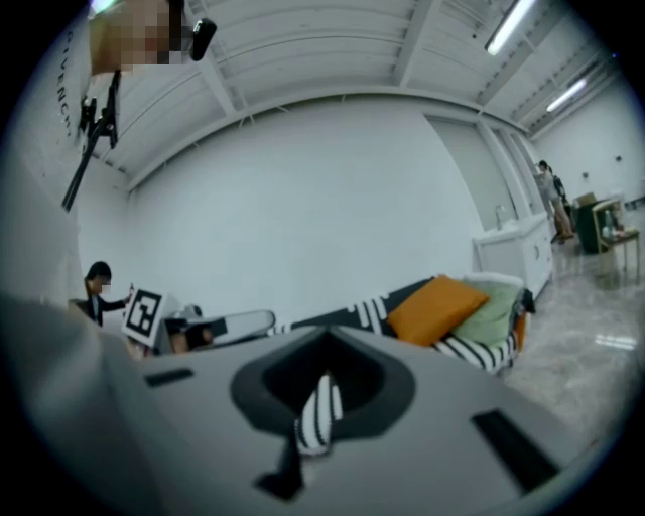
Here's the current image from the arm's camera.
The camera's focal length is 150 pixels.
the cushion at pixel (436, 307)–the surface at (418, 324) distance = 13.3 cm
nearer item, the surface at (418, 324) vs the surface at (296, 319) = the surface at (418, 324)
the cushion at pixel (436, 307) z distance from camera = 68.1 cm
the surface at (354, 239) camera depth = 112.0 cm
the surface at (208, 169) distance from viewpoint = 121.6 cm
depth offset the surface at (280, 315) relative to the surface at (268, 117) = -22.2 cm
